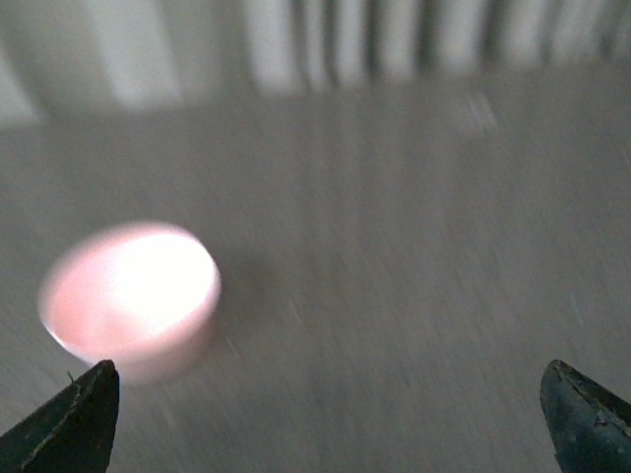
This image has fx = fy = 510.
For this image, determine the depth of point 307,171. (Unit: millimeters) No need to be exact. Say it as you would aloud.
Answer:
Five hundred fifty-six millimetres
How far into the scene is point 496,248, counting from the camera (millimeters)? No need to be exact. Say it as you would aloud.
Answer:
Four hundred fifty-three millimetres
How much distance lies between point 180,332 and point 26,145, point to point (millimeters)? No need to be exact. Say it as you would aloud.
Answer:
Four hundred thirty-two millimetres
Is point 258,391 set back farther from the camera than point 328,283?
Answer:
No
Compare the depth of point 26,145 and point 553,228. Which is farther?
Answer:
Point 26,145
Checking: how far is point 180,332 from my camera right now (millimeters)? No need to be exact. Say it as you would aloud.
Answer:
Three hundred thirty-two millimetres
Measure the straight-line distance from point 307,171 to point 496,248. (Unit: millimeters) No need to be exact. Say it as you would aloud.
Answer:
Two hundred twelve millimetres
